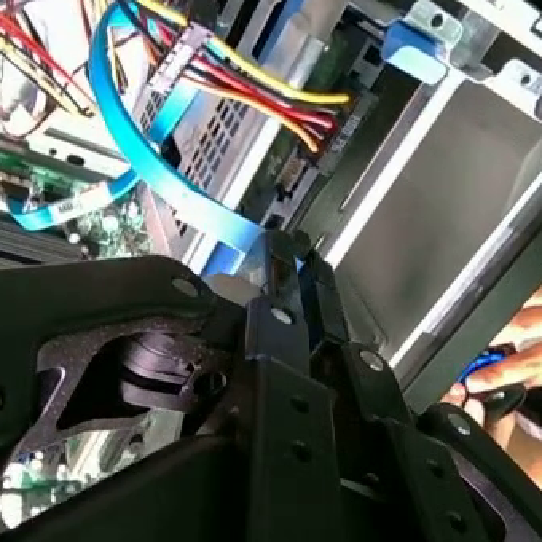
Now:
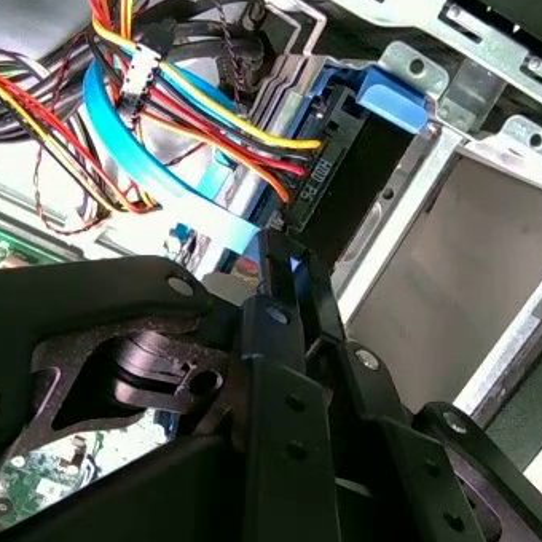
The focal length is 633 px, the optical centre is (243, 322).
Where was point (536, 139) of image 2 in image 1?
[526, 78]
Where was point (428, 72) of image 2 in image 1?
[445, 25]
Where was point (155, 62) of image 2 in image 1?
[204, 37]
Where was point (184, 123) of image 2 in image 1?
[220, 84]
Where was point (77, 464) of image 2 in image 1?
hidden
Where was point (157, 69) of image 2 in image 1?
[204, 42]
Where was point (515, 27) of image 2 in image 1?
out of view
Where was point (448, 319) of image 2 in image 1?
[407, 201]
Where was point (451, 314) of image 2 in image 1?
[410, 197]
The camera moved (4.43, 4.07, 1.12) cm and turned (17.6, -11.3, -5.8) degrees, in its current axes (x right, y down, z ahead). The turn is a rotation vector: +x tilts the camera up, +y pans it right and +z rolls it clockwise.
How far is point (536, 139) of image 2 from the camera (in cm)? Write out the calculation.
Match in image 1: (526, 78)
Lens distortion: small
Without the rotation = (526, 78) rotated by (-17.6, 11.3, 5.8) degrees = (683, 305)
Parallax in y = 305 - 139 = 166 px
Pixels from centre = 305 - 322 = -17 px
Depth = (focal length * move down - pixels from centre * move ahead) / parallax = (633 * 4.07 - (-17) * 1.12) / 166 = (2576.31 - (-19.04)) / 166 = 2595.35 / 166 = 15.6 cm
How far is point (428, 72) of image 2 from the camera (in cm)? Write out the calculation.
Match in image 1: (445, 25)
Lens distortion: small
Without the rotation = (445, 25) rotated by (-17.6, 11.3, 5.8) degrees = (589, 251)
Parallax in y = 251 - 72 = 179 px
Pixels from centre = 251 - 322 = -71 px
Depth = (focal length * move down - pixels from centre * move ahead) / parallax = (633 * 4.07 - (-71) * 1.12) / 179 = (2576.31 - (-79.52)) / 179 = 2655.83 / 179 = 14.8 cm
